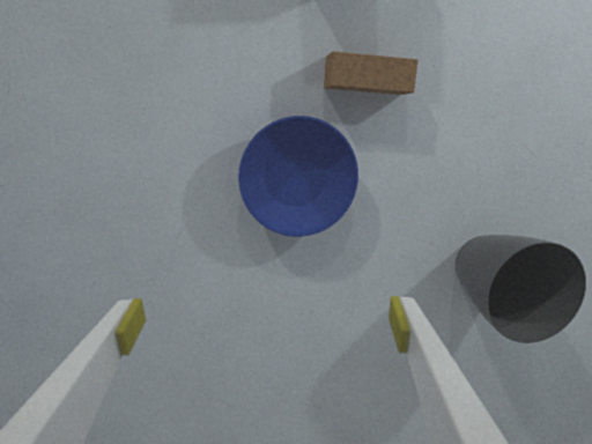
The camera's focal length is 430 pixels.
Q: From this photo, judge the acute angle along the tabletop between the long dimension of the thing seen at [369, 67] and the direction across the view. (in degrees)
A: 4 deg.
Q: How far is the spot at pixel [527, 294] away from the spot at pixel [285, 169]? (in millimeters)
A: 279 mm.
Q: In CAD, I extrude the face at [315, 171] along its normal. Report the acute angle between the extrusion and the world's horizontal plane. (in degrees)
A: 90 deg.
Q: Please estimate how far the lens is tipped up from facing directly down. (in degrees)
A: 15 deg.
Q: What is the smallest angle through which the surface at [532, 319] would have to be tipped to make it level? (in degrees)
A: 82 deg.
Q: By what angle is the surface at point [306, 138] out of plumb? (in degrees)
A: 64 deg.
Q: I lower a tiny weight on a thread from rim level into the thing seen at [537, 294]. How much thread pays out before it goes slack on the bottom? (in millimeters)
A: 87 mm.
